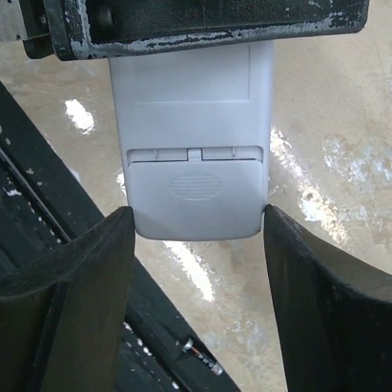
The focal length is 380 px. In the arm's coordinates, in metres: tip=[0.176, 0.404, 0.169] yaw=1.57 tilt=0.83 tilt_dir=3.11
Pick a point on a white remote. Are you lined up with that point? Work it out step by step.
White remote: at (193, 139)
Spot straight below the gripper: (199, 213)
Error right in the image ~ -0.002 m
Error up in the image ~ 0.028 m
Image right, in the arm's axes = (cos(yaw), sin(yaw)) = (cos(1.57), sin(1.57)) = (0.001, 1.000)
Image up, in the arm's axes = (-sin(yaw), cos(yaw)) = (-1.000, 0.001)
Move = error right * image right + error up * image up = -0.002 * (0.001, 1.000) + 0.028 * (-1.000, 0.001) = (-0.028, -0.002) m
Goal = tip + move = (0.176, 0.404) + (-0.028, -0.002) = (0.148, 0.402) m
Length of the move = sqrt((-0.028)**2 + (-0.002)**2) = 0.028 m
Lined up (within 0.02 m)? 0.028 >= 0.02, so no
